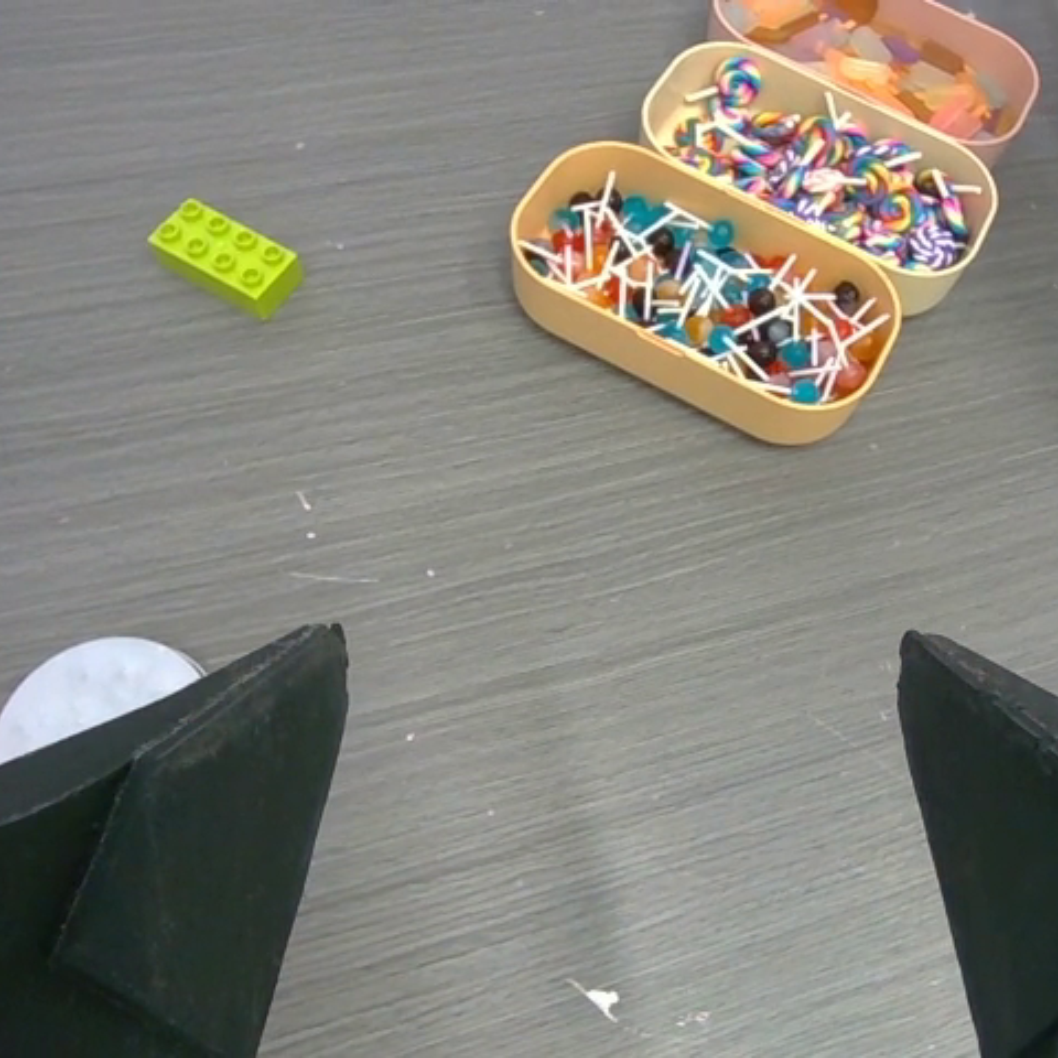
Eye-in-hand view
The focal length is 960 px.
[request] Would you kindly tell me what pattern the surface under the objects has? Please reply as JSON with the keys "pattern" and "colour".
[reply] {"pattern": "streaky wood grain", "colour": "grey"}
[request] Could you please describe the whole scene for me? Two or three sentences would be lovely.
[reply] A grey, wood-grained surface holds three open containers with rounded ends at the upper right, filled with small colourful items, many of them looking like miniature lollipops. A lime-green toy brick sits at the upper left, and a round white object is partly hidden at the lower left. Two dark gripper fingers reach in from the left and right edges.
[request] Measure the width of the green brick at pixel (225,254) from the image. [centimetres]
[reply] Somewhere near 3.7 centimetres.
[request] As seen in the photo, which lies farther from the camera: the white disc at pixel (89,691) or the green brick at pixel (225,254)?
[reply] It would be the green brick.
